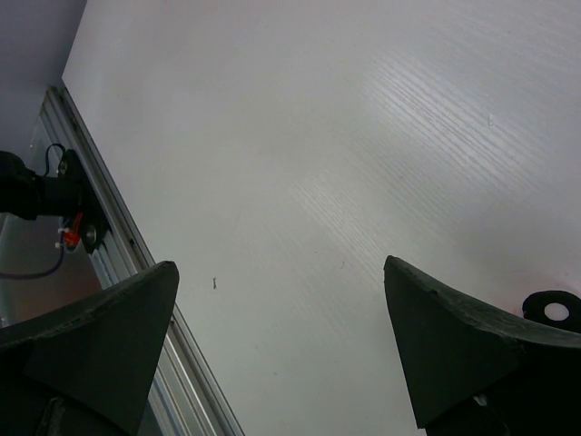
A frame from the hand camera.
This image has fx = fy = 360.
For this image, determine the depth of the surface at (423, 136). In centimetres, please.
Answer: roughly 25.5 centimetres
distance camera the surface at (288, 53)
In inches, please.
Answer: roughly 13.2 inches
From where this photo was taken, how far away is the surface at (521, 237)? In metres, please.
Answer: roughly 0.216 metres
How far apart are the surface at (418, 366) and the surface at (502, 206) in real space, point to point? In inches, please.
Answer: roughly 6.1 inches
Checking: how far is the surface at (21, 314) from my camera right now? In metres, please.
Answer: roughly 0.776 metres
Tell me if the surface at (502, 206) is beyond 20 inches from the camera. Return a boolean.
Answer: false
